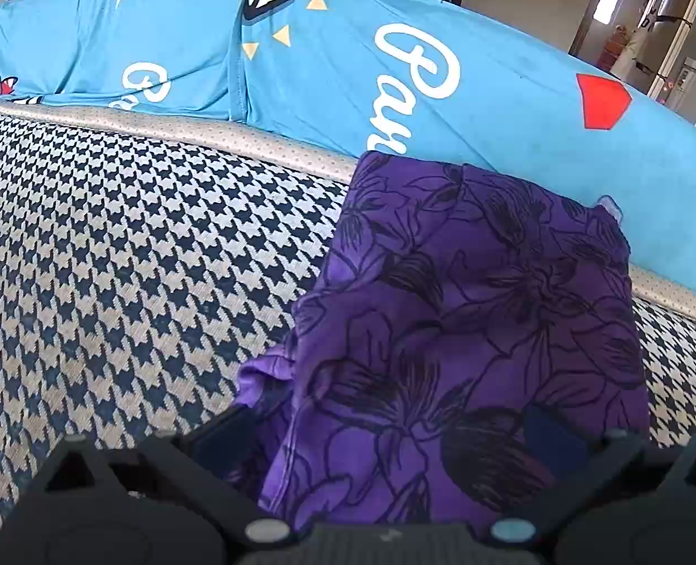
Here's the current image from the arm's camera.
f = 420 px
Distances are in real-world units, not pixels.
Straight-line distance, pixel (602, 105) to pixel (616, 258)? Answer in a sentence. The distance from pixel (602, 105) to pixel (616, 258) is 152 millimeters.
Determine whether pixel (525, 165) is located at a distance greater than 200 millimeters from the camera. Yes.
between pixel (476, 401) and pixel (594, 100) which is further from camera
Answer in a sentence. Between pixel (476, 401) and pixel (594, 100), the more distant from the lens is pixel (594, 100).
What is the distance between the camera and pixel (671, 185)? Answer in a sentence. Pixel (671, 185) is at a depth of 311 millimeters.
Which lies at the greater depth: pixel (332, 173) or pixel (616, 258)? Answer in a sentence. Of pixel (332, 173) and pixel (616, 258), the one with the larger depth is pixel (332, 173).
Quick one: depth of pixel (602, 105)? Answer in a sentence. Seen from the camera, pixel (602, 105) lies at a depth of 304 millimeters.
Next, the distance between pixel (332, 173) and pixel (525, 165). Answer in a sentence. Taking depth into account, pixel (332, 173) and pixel (525, 165) are 175 millimeters apart.
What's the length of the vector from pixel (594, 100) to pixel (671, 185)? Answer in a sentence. Pixel (594, 100) and pixel (671, 185) are 118 millimeters apart.
